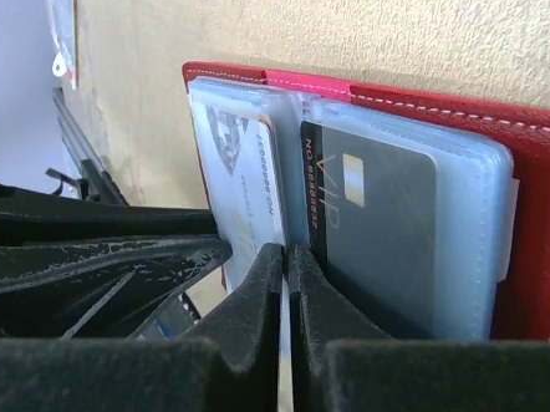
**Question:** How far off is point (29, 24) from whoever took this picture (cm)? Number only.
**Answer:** 60.7

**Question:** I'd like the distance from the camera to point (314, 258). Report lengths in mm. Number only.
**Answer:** 129

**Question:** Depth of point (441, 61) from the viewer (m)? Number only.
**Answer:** 0.093

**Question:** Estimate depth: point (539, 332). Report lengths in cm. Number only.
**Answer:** 8.6

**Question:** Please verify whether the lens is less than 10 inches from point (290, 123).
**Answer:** yes

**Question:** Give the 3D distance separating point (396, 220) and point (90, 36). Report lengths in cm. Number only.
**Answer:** 36.1

